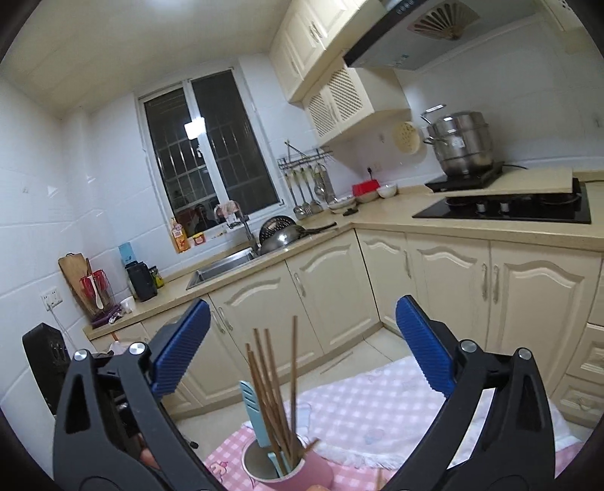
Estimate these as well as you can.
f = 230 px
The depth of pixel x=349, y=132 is 155 centimeters.
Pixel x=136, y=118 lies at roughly 130 centimeters from the camera.
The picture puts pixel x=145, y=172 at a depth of 138 centimeters.
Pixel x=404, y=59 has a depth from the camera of 86 centimeters.
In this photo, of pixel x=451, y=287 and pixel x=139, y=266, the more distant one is pixel x=139, y=266.
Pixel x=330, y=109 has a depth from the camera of 144 centimeters.
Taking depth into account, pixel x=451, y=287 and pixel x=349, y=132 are 124 centimeters apart.
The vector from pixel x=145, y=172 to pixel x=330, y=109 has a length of 140 centimeters.
